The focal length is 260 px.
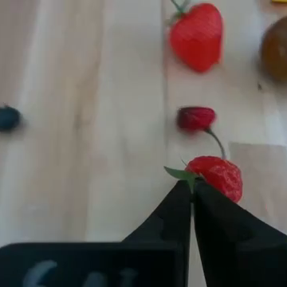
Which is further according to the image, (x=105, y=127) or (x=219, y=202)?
(x=105, y=127)

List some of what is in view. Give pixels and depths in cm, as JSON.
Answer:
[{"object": "cherry", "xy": [194, 118], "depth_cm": 15.6}, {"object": "dark berry", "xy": [4, 118], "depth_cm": 14.3}, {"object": "small red strawberry", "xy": [217, 177], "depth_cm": 12.8}]

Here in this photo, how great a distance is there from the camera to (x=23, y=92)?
0.162 metres

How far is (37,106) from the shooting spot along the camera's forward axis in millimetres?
160

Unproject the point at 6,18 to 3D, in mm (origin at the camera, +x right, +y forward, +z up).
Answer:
(-91, 181, 83)

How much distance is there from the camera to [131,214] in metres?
0.144

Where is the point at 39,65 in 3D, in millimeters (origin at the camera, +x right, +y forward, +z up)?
(-66, 171, 50)

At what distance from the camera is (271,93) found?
0.197 m

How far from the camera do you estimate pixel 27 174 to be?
0.144m

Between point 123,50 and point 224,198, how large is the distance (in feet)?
0.463

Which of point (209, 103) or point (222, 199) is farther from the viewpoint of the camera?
point (209, 103)

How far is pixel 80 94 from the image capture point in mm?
168

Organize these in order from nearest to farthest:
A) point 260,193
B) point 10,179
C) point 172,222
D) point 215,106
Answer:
point 172,222
point 10,179
point 260,193
point 215,106

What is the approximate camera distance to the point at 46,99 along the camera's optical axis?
163mm

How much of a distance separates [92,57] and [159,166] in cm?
8.8

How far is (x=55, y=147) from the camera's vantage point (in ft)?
0.498

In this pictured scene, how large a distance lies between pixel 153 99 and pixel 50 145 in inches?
2.81

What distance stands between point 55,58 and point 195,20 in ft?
0.314
